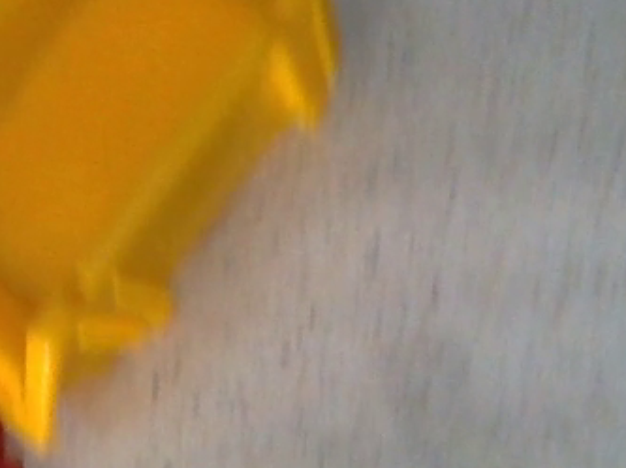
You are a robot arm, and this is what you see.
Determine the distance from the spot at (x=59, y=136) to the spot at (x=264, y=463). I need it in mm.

about 144 millimetres

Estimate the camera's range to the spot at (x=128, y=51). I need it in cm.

about 27.7 centimetres

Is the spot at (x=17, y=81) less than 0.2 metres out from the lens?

no

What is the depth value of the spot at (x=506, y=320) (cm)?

about 24.5 centimetres

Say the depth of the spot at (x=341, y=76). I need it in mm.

about 268 millimetres

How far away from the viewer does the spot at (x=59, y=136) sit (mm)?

about 274 millimetres

